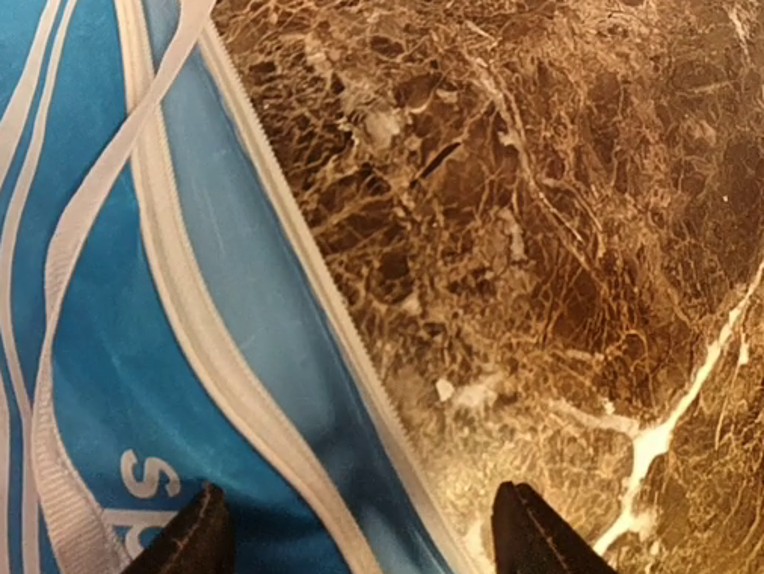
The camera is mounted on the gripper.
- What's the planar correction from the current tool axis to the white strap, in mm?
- Just 64 millimetres left and 18 millimetres down.
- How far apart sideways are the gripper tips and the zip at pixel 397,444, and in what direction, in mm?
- 9 millimetres right, approximately.
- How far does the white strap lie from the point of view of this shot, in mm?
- Estimated at 95 millimetres.
